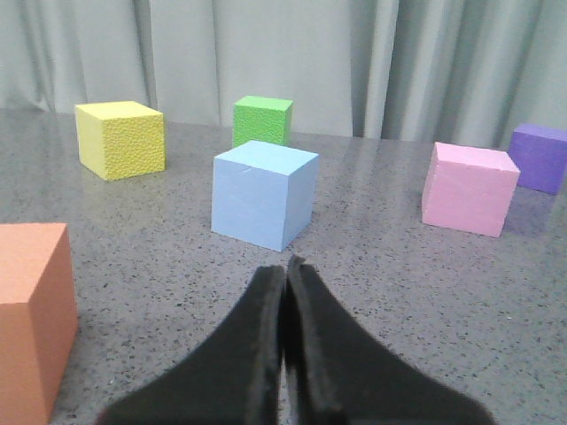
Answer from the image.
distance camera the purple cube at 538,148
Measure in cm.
47.3 centimeters

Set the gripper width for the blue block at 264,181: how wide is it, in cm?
8.0 centimeters

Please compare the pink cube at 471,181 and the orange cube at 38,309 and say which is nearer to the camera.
the orange cube

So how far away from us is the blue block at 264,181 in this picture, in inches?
11.8 inches

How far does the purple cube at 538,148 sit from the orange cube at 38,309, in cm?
48.9 centimeters

